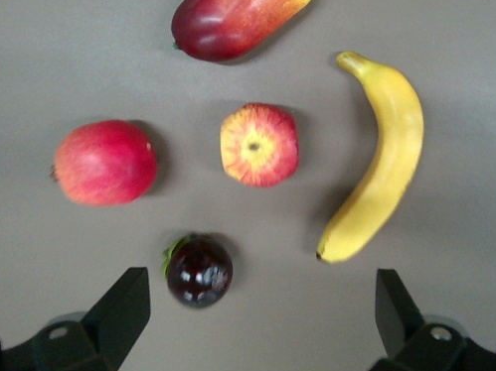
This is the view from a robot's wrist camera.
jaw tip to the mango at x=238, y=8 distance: 8.4 in
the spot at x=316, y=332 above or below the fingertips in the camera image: below
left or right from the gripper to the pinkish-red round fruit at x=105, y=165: left
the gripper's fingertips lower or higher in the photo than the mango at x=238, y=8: lower
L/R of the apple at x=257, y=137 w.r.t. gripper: left
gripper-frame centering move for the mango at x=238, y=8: left 1.1 in, up 6.1 in
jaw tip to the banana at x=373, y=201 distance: 7.3 in
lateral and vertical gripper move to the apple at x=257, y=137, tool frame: left 0.5 in, up 2.2 in
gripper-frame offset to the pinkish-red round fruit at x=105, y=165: left 5.2 in, up 1.3 in, forward 5.5 in
